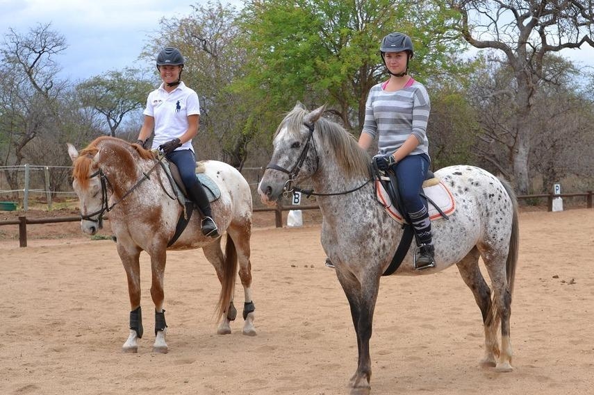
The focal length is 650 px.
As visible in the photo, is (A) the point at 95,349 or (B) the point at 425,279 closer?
(A) the point at 95,349

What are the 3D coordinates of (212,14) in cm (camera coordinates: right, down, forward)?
(-367, -797, 2825)

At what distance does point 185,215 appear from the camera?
20.9ft

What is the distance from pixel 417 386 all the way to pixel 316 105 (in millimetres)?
17249

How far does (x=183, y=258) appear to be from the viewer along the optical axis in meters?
12.5

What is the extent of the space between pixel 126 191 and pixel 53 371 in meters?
1.67

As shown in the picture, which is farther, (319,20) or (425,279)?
(319,20)

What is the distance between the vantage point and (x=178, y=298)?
8.91 metres

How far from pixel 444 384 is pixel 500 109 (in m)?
21.4

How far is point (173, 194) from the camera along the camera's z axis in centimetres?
629

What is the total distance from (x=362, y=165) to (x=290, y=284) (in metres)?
5.34

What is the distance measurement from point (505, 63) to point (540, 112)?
230cm

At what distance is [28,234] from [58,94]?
15.5m

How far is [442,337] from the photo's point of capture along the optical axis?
645 cm

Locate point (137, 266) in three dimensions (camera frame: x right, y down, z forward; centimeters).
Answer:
(-155, 67, 630)

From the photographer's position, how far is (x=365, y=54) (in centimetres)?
1877

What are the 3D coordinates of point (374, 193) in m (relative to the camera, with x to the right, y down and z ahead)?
(0.57, -0.03, 4.75)

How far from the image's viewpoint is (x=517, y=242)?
555cm

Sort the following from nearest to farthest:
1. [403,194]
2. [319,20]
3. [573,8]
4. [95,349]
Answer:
[403,194], [95,349], [319,20], [573,8]

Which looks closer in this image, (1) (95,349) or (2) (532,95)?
(1) (95,349)

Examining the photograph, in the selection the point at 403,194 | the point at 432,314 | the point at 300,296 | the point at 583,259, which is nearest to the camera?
the point at 403,194

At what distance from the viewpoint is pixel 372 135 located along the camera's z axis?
5.05m

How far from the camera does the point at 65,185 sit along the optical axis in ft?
85.3
